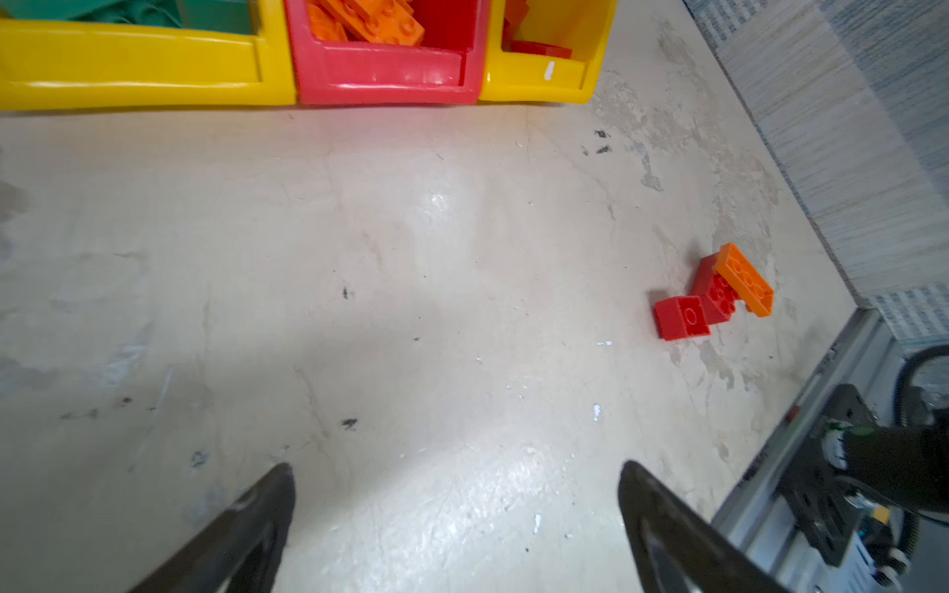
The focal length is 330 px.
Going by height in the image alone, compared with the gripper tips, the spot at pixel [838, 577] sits lower.
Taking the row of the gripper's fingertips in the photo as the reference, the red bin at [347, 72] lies above it.
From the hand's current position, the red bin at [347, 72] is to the left.
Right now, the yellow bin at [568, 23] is 33.7 cm from the gripper tips.
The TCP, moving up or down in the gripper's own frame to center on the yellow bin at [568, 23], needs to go 14.8 cm up.
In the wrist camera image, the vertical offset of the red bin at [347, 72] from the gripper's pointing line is 10.4 cm up.
